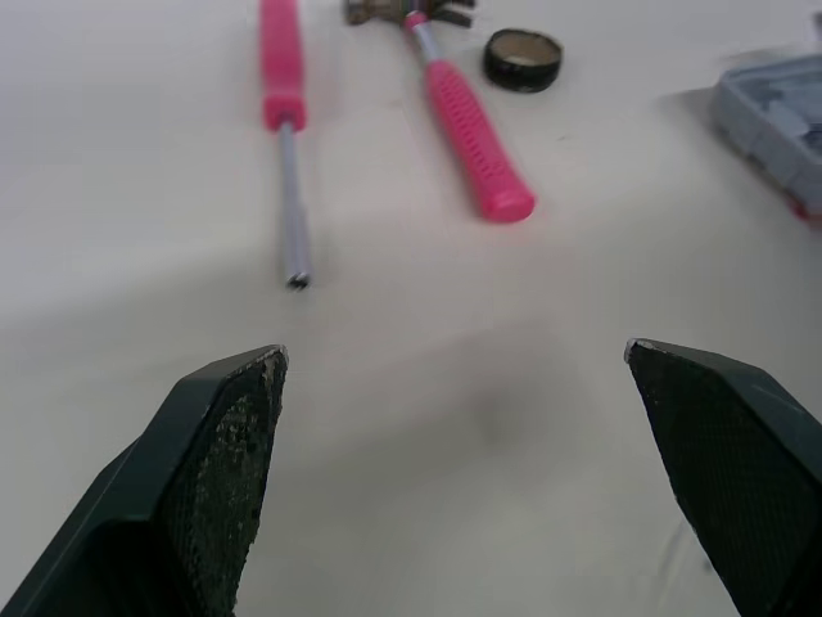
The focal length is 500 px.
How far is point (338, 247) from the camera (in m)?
0.169
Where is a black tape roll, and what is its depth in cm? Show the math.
Position in the image: (520, 61)
Endpoints: (485, 55), (559, 67)
Apparent size = √((559 - 485)² + (67 - 55)²) = 75 px
Physical size ≈ 3.5 cm
Distance from the camera = focal length · physical size / apparent size = 500 · 3.5 / 75 = 23.3 cm
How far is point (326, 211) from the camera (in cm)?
17.7
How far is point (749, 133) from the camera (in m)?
0.220
